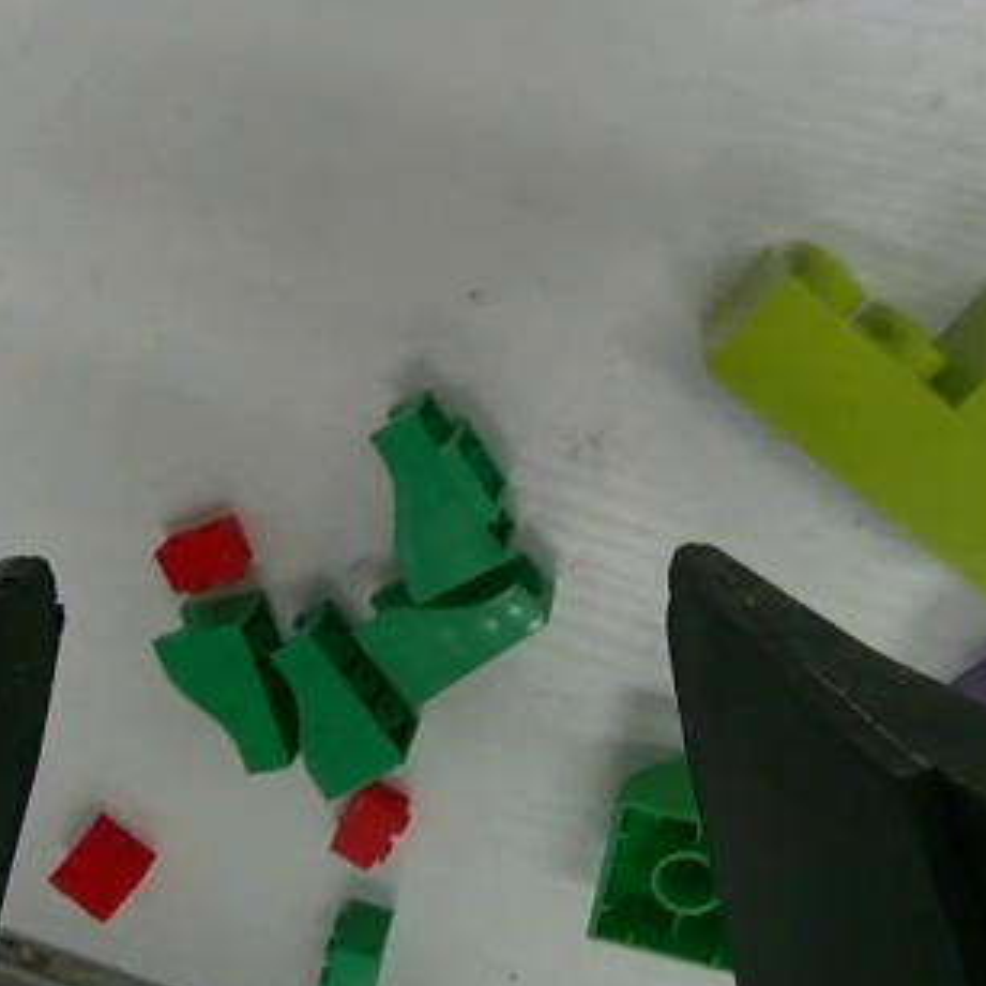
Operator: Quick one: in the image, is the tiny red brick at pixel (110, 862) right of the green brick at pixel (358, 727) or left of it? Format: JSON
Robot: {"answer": "left"}
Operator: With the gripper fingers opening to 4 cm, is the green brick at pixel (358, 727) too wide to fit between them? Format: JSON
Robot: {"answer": false}
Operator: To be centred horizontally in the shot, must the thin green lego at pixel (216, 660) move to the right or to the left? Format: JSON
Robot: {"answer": "right"}
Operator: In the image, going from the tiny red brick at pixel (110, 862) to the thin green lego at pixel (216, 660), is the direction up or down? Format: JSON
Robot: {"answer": "up"}
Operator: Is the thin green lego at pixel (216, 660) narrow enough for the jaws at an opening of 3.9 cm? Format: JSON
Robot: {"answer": true}
